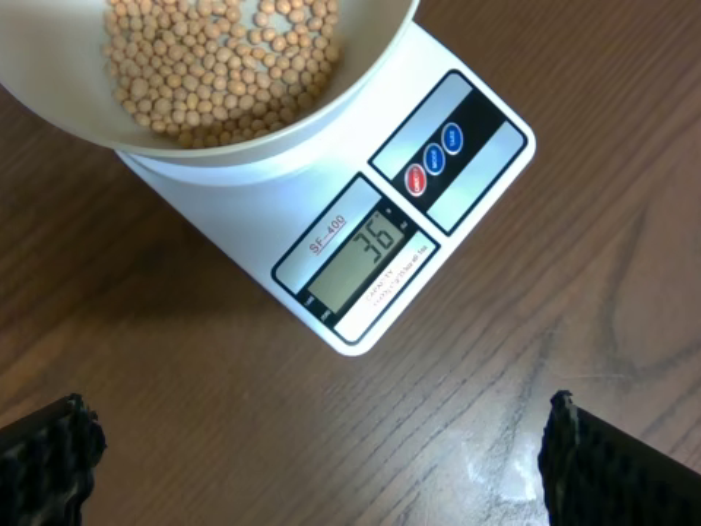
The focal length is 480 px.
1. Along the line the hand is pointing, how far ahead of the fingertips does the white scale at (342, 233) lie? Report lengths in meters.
0.146
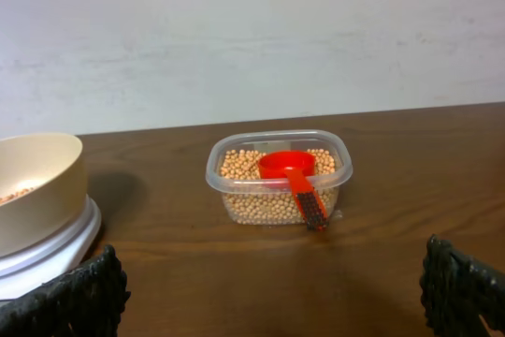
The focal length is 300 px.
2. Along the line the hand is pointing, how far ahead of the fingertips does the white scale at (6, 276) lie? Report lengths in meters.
0.138
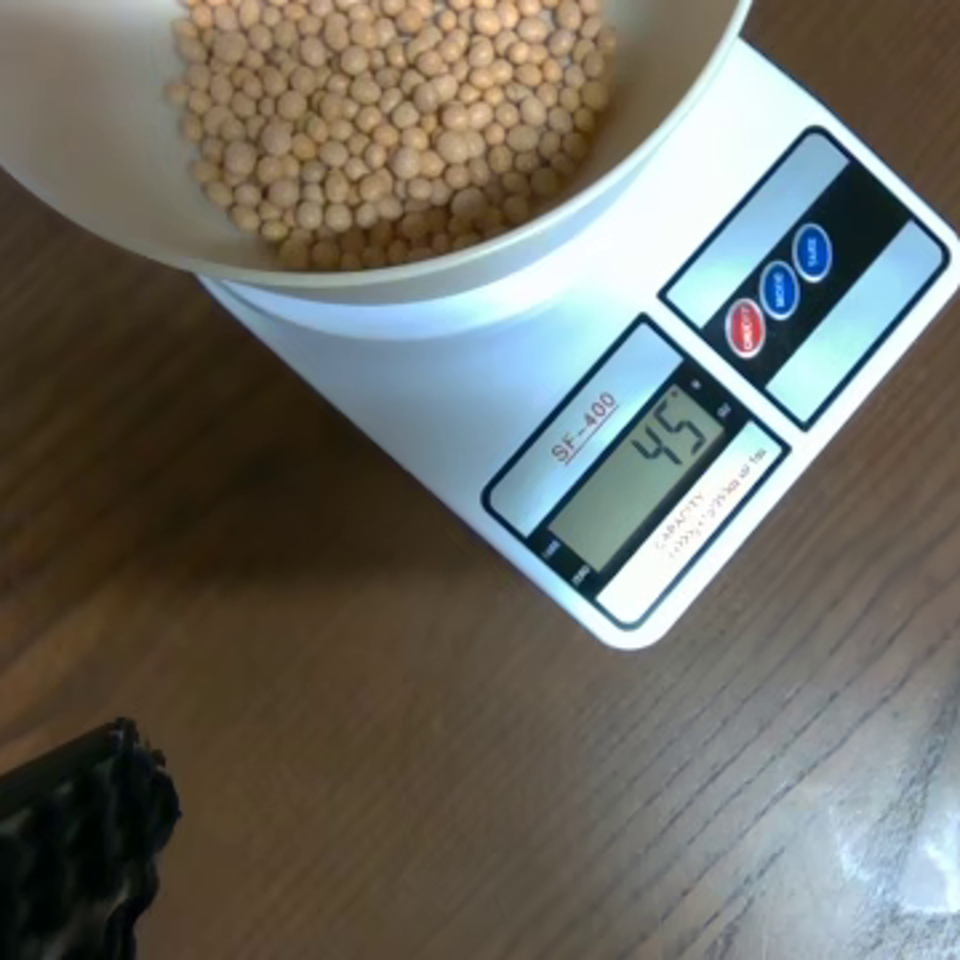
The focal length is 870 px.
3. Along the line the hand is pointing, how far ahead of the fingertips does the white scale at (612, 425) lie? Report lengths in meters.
0.149
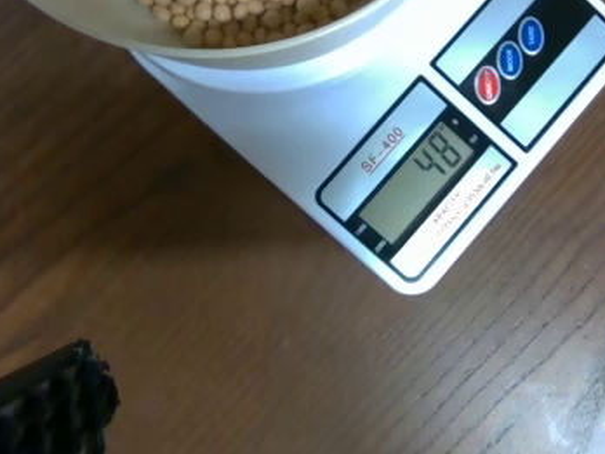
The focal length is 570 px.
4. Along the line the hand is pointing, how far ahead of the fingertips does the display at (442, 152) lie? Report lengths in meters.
0.149
